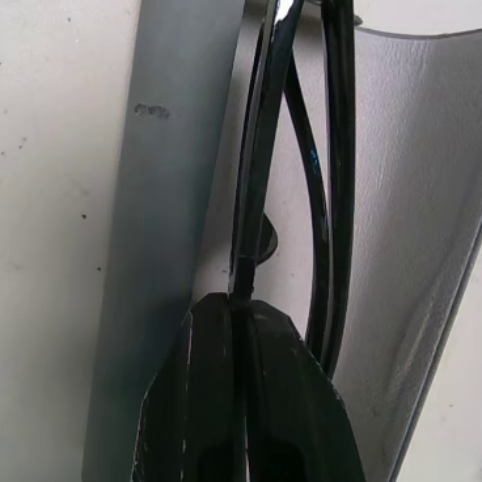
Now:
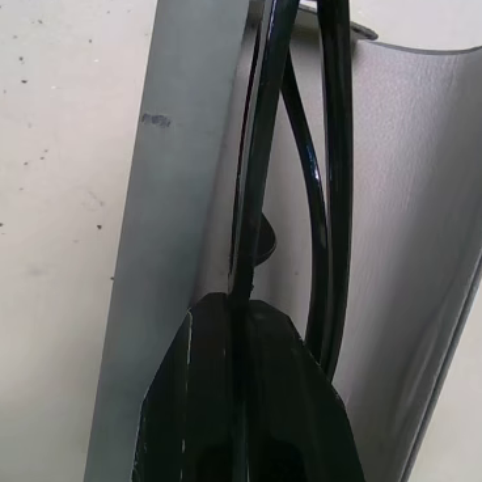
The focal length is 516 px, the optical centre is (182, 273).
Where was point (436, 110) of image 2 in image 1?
[408, 92]
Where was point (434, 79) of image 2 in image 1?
[403, 62]
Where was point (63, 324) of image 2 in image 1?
[48, 319]
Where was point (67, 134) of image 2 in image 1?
[47, 120]
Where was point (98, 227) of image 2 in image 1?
[83, 216]
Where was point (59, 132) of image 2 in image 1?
[38, 119]
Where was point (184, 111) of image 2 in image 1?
[185, 99]
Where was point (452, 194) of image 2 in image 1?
[432, 174]
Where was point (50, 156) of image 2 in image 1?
[29, 145]
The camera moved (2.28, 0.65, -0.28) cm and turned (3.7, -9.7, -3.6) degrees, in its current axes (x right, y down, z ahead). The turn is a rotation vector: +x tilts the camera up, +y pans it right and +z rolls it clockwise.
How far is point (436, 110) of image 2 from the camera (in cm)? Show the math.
In image 1: (408, 92)
Lens distortion: small
Corrected for the turn = (408, 92) rotated by (-3.7, 9.7, 3.6) degrees = (527, 132)
Shift in x = 527 - 436 = 91 px
Pixels from centre = 527 - 182 = 345 px
Depth = (focal length × move right - pixels from centre × move ahead) / shift = (516 × 2.28 - 345 × (-0.28)) / 91 = (1176.48 - (-96.6)) / 91 = 1273.08 / 91 = 14.0 cm
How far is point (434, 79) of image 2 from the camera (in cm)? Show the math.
In image 1: (403, 62)
Lens distortion: small
Corrected for the turn = (403, 62) rotated by (-3.7, 9.7, 3.6) degrees = (522, 100)
Shift in x = 522 - 434 = 88 px
Pixels from centre = 522 - 182 = 340 px
Depth = (focal length × move right - pixels from centre × move ahead) / shift = (516 × 2.28 - 340 × (-0.28)) / 88 = (1176.48 - (-95.2)) / 88 = 1271.68 / 88 = 14.5 cm
